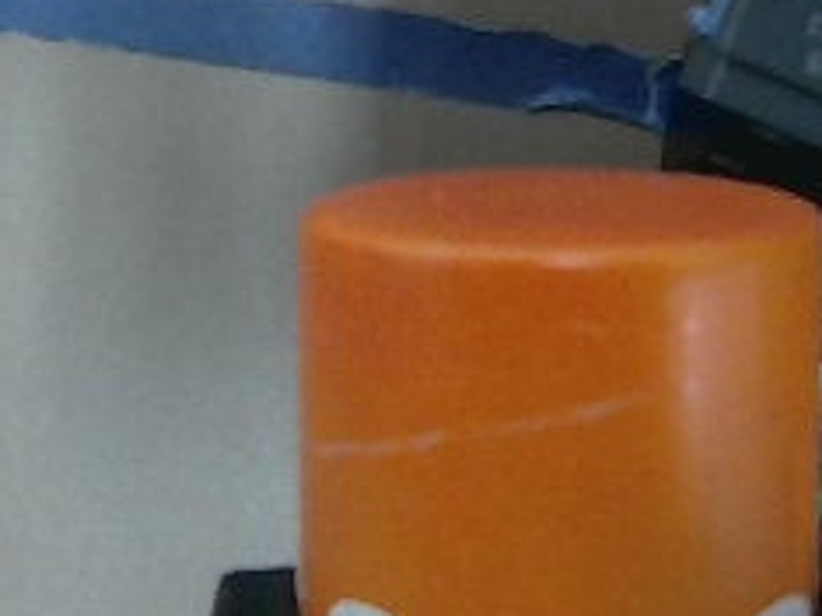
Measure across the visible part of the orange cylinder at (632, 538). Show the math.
Actual span ~ 4.4 cm
Edges: (300, 537), (815, 540)
Span in the image = sqrt((815 - 300)**2 + (540 - 537)**2) = 515 px
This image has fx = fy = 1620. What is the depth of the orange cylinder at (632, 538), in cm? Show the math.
Depth = focal length * actual span / span in the image = 1620 * 4.4 / 515 = 13.8 cm
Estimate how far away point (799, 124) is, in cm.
16.9
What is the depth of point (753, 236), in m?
0.132
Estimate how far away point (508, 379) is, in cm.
12.7
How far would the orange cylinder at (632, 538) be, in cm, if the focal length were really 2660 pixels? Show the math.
Depth = focal length * actual span / span in the image = 2660 * 4.4 / 515 = 22.7 cm
